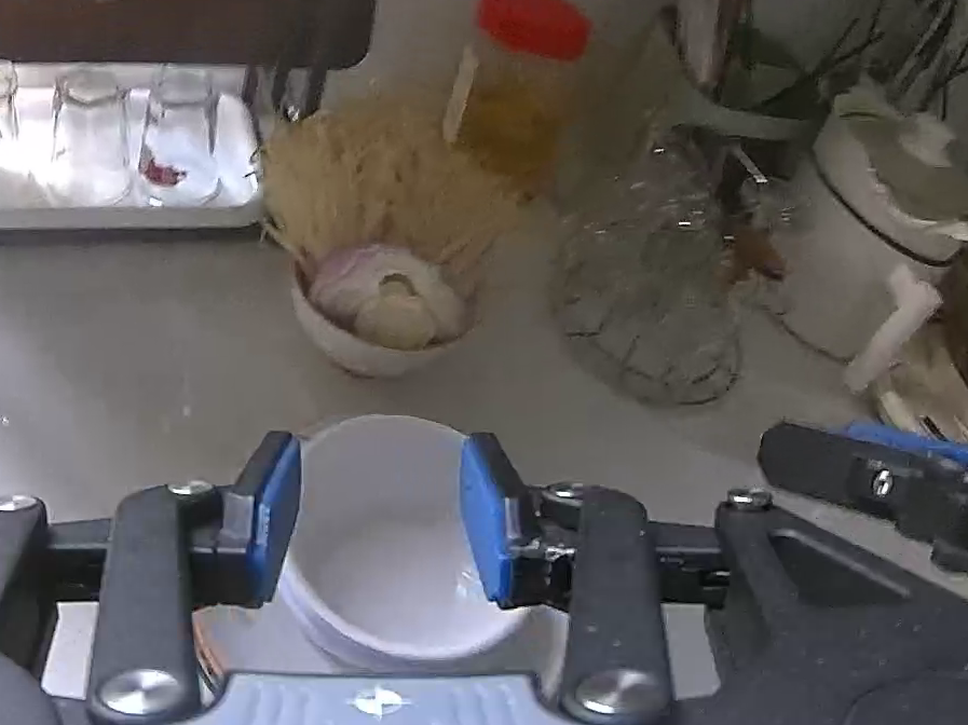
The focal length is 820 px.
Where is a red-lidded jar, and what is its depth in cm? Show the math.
Pixel: (526, 73)
Edge pixels: (460, 67), (574, 100)
Span in pixels = √((574 − 460)² + (100 − 67)²) = 119 px
Physical span ≈ 9.4 cm
Depth = focal length × physical span ÷ span in pixels = 820 × 9.4 ÷ 119 = 64.8 cm
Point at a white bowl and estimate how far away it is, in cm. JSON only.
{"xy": [401, 580], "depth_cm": 39.4}
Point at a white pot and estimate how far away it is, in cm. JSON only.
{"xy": [882, 235], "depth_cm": 56.4}
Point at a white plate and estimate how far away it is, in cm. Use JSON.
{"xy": [234, 651], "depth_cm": 34.4}
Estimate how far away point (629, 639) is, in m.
0.068
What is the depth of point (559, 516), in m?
0.107
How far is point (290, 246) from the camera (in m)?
0.473
